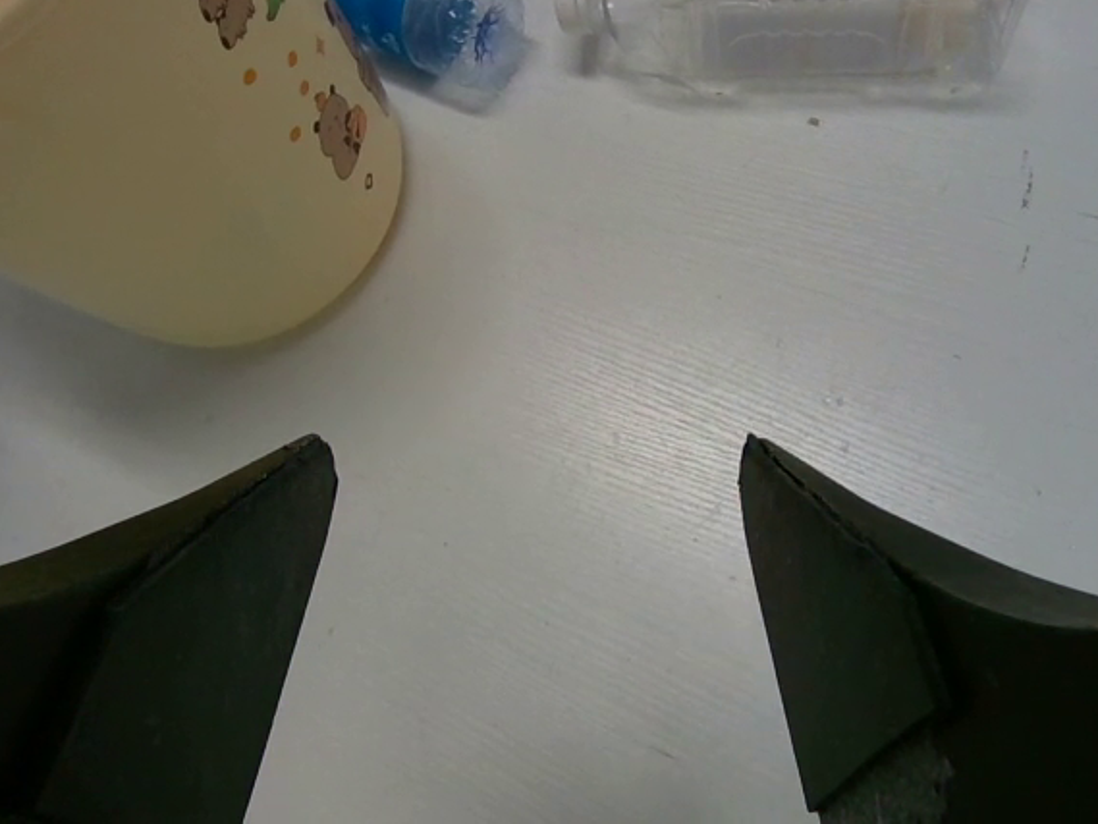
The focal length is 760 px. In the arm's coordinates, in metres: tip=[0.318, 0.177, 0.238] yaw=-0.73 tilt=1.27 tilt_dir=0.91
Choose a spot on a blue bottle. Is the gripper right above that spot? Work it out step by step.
Blue bottle: at (448, 18)
Spot straight below the gripper: (658, 581)
Offset right in the image: about -0.101 m
Offset up in the image: about 0.300 m
Image right, in the arm's axes = (cos(yaw), sin(yaw)) = (cos(-0.73), sin(-0.73)) = (0.745, -0.667)
Image up, in the arm's axes = (-sin(yaw), cos(yaw)) = (0.667, 0.745)
Move = offset right * image right + offset up * image up = -0.101 * (0.745, -0.667) + 0.300 * (0.667, 0.745) = (0.125, 0.291) m
Target = tip + move = (0.318, 0.177) + (0.125, 0.291) = (0.443, 0.468) m
Distance to move = sqrt(0.125^2 + 0.291^2) = 0.317 m
Lined up (within 0.02 m)? 0.317 >= 0.02, so no
